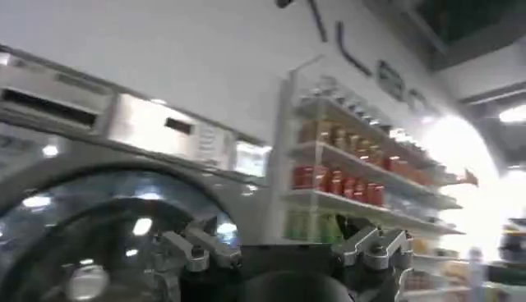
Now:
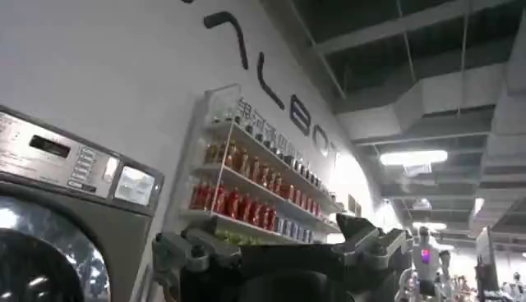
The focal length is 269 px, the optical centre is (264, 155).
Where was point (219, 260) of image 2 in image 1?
on the gripper
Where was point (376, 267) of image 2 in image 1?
on the gripper
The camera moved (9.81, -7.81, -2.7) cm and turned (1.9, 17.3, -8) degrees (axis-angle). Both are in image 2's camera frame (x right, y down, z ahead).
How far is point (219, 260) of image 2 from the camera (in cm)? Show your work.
Match in image 1: it moves with the camera, so can't triangulate
Depth ≈ 13.3 cm
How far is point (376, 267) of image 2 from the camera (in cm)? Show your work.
Match in image 1: it moves with the camera, so can't triangulate
Depth ≈ 13.5 cm
